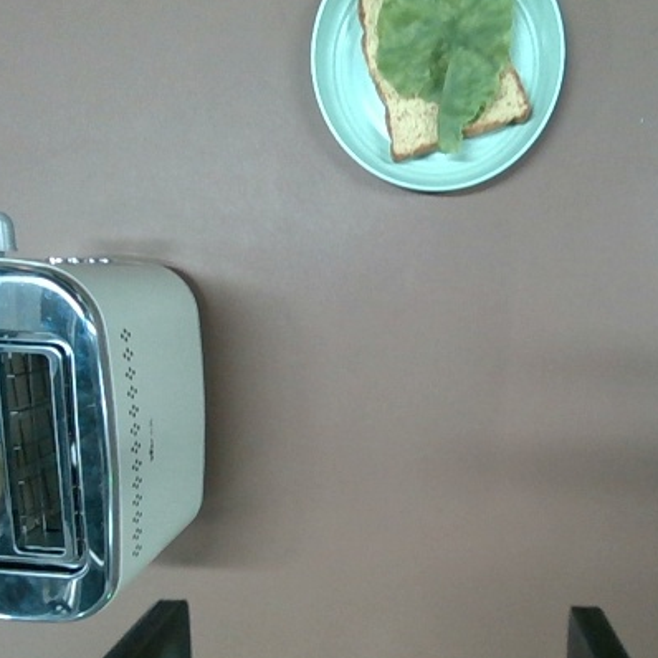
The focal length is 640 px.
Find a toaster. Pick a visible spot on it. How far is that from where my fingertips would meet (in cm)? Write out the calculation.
Where the fingertips would meet: at (379, 641), depth ≈ 16.4 cm
Toaster: at (78, 349), depth ≈ 40.8 cm
Forward = object depth − fingertip depth = 40.8 − 16.4 = 24.4 cm
Right of the fingertips ≈ -20.9 cm
Down from the fingertips ≈ -9.4 cm
Distance = √(forward² + right² + down²) = √(24.4² + (-20.9)² + (-9.4)²) = 33.5 cm
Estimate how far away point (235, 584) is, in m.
0.63
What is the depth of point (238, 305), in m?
0.57
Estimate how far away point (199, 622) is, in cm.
64.0
